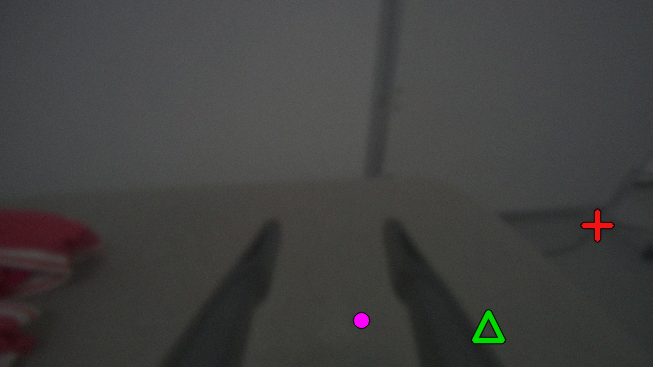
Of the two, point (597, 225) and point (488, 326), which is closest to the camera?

Point (488, 326)

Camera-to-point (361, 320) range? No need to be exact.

Around 8 inches

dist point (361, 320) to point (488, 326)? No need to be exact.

Around 4 inches

